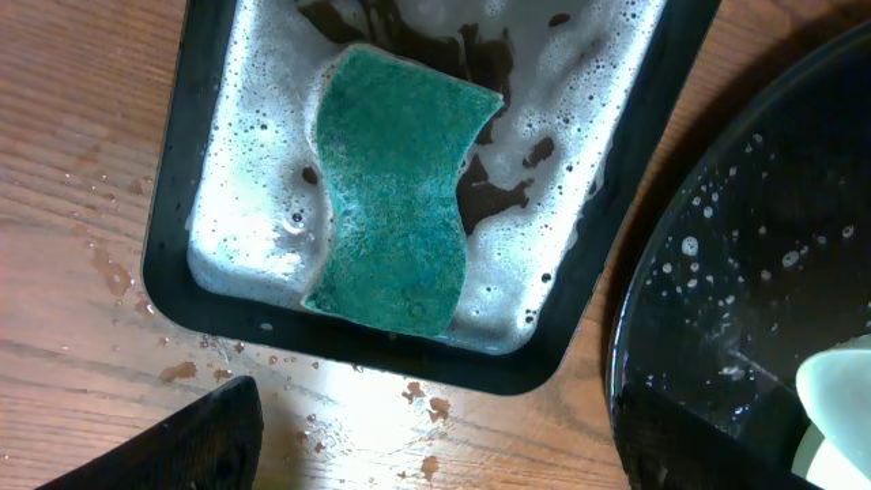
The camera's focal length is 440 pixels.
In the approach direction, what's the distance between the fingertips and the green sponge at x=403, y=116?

Around 11.6 cm.

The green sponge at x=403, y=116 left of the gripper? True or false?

True.

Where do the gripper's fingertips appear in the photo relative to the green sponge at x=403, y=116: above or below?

Below.

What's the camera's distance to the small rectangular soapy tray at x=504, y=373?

Around 22.4 cm.

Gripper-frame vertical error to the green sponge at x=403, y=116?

Up 4.0 cm.

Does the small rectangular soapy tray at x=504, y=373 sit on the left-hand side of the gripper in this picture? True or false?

False.

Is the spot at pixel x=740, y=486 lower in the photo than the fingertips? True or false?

True.

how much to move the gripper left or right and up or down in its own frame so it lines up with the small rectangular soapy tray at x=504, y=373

Right 3.4 cm and down 8.5 cm.

